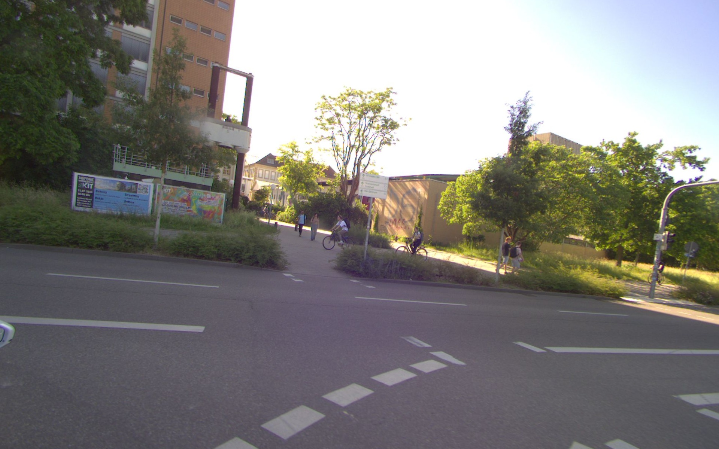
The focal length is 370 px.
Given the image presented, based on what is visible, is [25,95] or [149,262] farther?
[25,95]

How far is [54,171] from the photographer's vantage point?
22925mm

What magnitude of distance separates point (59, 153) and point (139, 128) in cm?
1184

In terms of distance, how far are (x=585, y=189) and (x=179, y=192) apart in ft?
71.8

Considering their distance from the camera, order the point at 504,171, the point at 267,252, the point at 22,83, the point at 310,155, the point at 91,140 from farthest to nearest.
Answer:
the point at 310,155, the point at 91,140, the point at 22,83, the point at 504,171, the point at 267,252

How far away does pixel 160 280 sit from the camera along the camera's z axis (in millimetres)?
7777

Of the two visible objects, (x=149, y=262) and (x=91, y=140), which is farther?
(x=91, y=140)

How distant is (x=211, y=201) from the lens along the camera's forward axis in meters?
20.3

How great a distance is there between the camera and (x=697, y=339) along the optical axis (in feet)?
28.9

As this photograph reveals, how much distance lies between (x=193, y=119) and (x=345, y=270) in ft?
21.2

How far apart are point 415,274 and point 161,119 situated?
910 centimetres

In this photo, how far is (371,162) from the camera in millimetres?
47242

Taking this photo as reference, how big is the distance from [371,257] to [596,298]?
32.0 ft

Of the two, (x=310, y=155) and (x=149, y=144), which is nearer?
(x=149, y=144)

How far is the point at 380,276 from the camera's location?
476 inches

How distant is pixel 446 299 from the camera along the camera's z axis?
1024 centimetres

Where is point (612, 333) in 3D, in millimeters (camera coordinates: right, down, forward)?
(5620, 2126, 8279)

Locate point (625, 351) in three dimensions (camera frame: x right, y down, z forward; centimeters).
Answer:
(476, 203, 665)

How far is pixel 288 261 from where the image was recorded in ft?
38.1

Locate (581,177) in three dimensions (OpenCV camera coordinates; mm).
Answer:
(12170, -3048, 20404)

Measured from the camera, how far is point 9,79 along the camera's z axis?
55.8 ft

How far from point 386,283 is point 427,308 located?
3.68m

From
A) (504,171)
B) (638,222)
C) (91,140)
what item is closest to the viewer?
(504,171)
